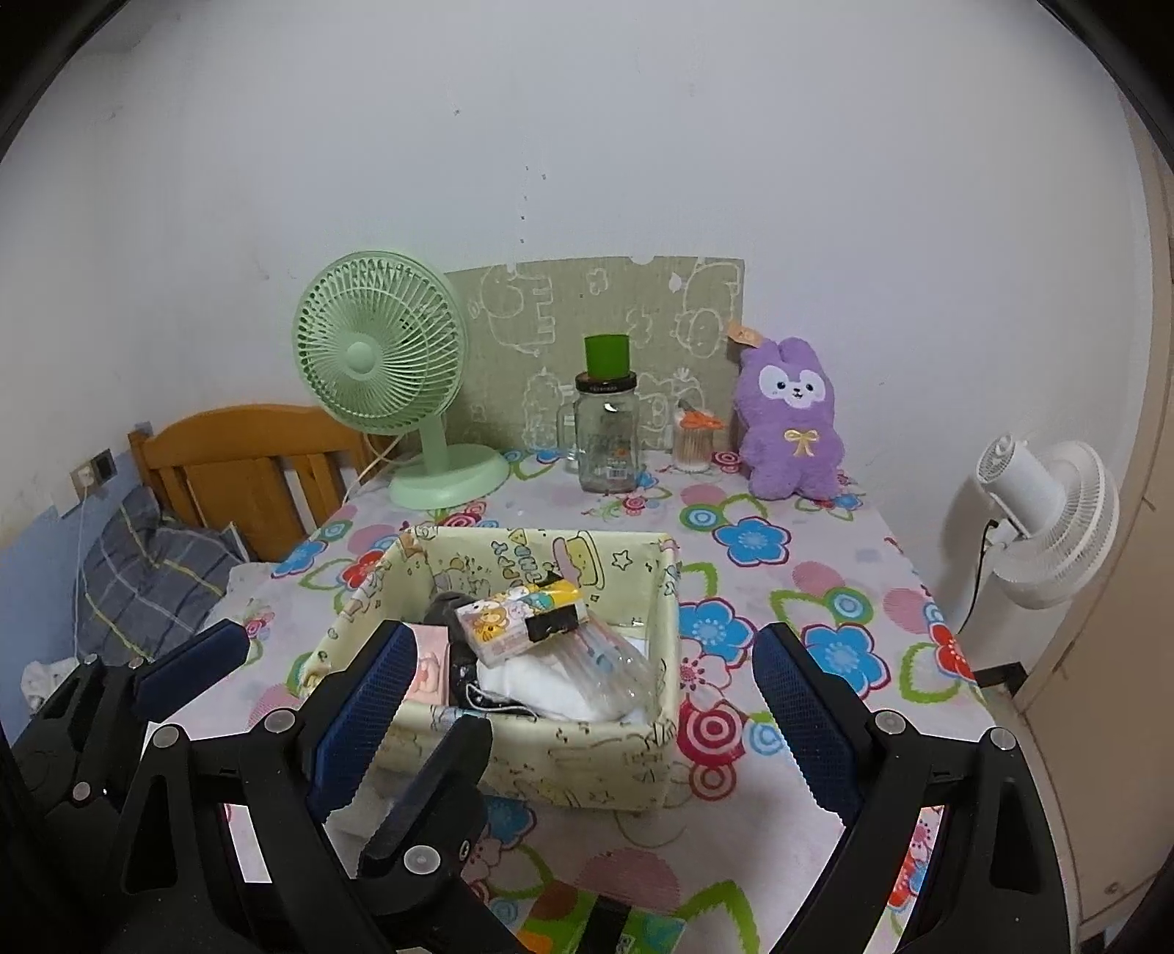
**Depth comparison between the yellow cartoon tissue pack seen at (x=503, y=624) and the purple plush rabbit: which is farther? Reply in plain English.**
It's the purple plush rabbit.

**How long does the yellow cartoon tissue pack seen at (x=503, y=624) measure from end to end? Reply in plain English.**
It's about 7.5 cm long.

